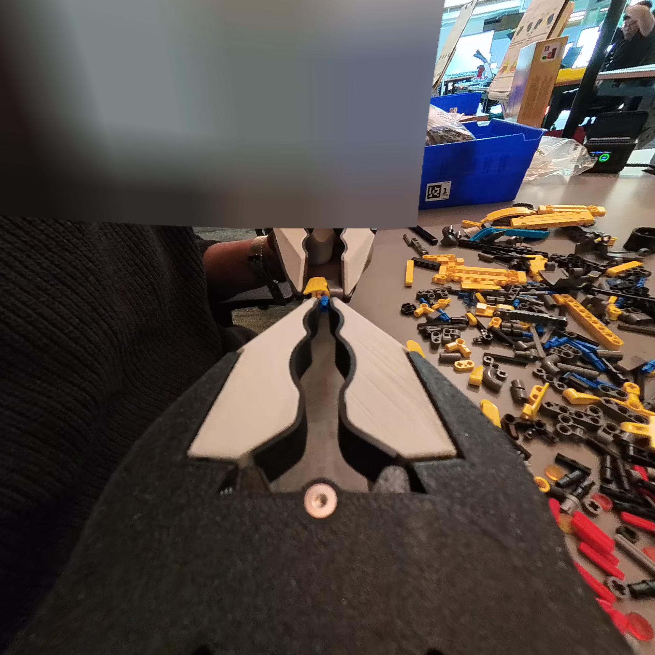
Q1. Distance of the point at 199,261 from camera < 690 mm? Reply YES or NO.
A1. YES

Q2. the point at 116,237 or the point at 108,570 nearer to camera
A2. The point at 108,570

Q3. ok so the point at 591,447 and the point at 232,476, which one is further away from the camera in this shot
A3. The point at 591,447

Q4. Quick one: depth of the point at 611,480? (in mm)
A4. Roughly 152 mm

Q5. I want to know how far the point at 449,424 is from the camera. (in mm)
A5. Roughly 72 mm

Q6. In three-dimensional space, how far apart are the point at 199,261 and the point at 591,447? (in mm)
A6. Roughly 351 mm

